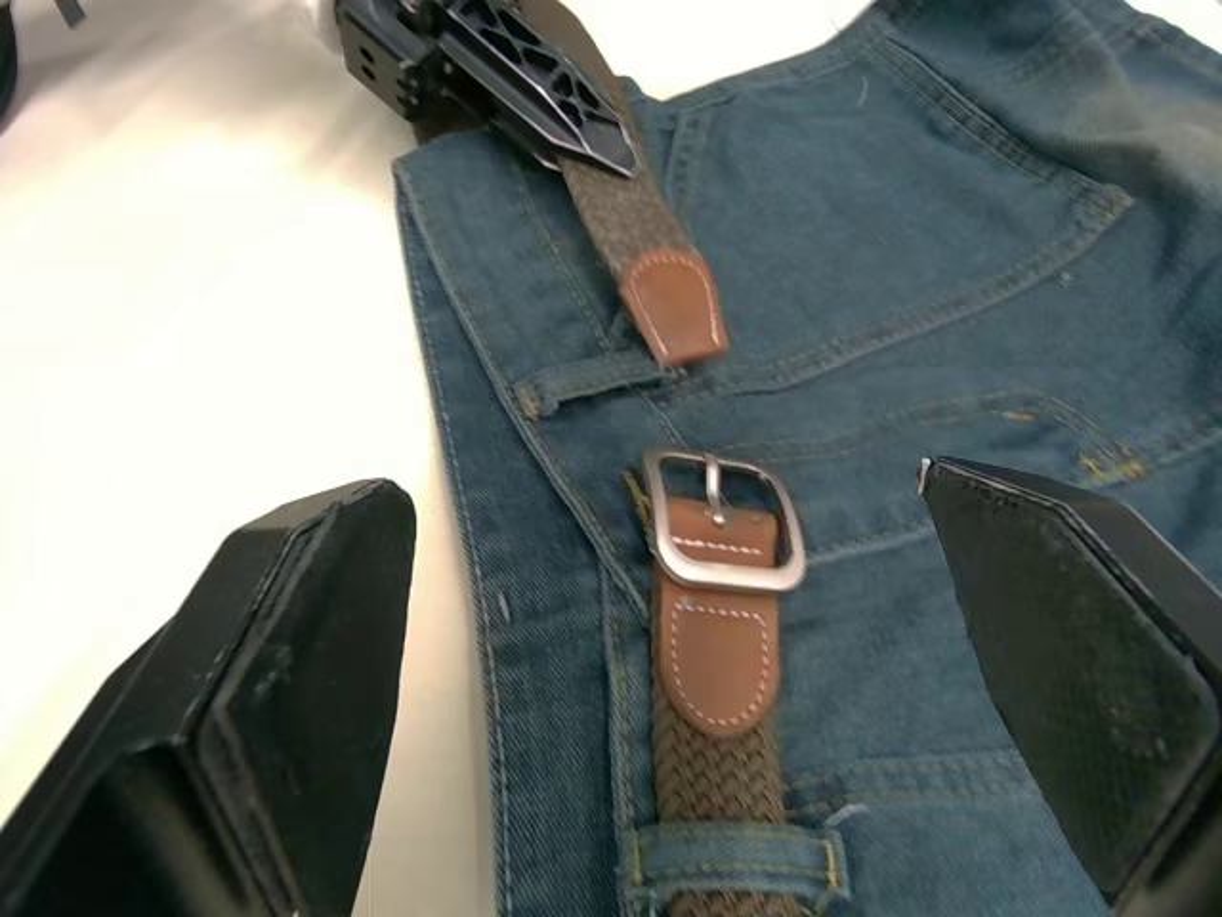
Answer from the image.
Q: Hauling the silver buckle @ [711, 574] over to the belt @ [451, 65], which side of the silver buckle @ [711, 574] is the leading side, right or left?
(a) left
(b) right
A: a
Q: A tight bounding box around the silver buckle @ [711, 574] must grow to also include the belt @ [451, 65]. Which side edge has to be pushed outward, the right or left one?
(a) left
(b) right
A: a
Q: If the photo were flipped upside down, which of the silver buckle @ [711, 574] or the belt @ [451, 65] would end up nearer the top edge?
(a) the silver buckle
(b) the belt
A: a
